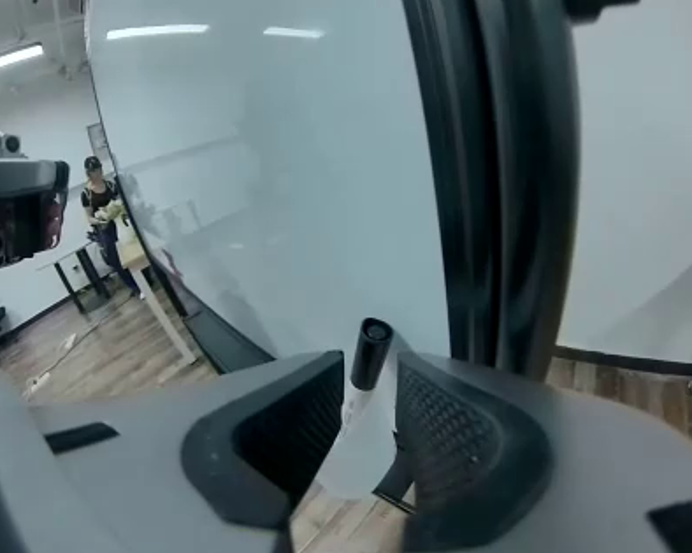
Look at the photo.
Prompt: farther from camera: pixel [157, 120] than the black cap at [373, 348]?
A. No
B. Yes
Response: B

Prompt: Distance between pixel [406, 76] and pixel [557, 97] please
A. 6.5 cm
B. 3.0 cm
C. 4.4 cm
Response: C

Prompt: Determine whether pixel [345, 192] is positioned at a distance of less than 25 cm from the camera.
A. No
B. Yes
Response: B

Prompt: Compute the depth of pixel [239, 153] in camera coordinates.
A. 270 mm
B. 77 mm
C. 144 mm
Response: C

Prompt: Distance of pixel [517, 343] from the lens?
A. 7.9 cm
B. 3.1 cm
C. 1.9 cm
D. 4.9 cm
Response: A

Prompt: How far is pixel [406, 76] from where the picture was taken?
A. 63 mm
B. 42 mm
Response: A

